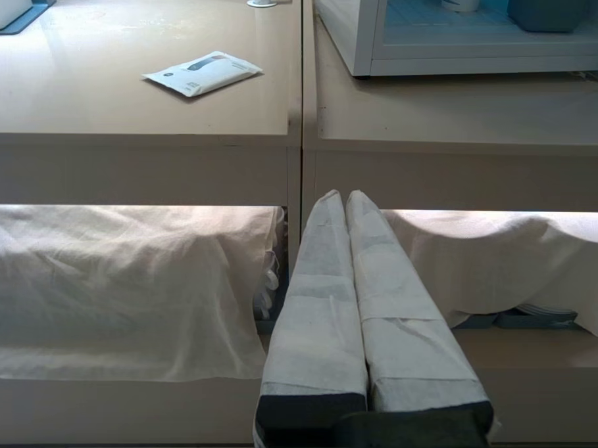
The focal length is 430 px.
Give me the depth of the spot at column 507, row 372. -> Approx. 82 centimetres.
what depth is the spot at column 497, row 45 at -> Approx. 54 centimetres.
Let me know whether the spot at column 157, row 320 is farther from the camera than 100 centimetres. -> No.
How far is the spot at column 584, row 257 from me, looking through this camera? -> Approx. 73 centimetres.
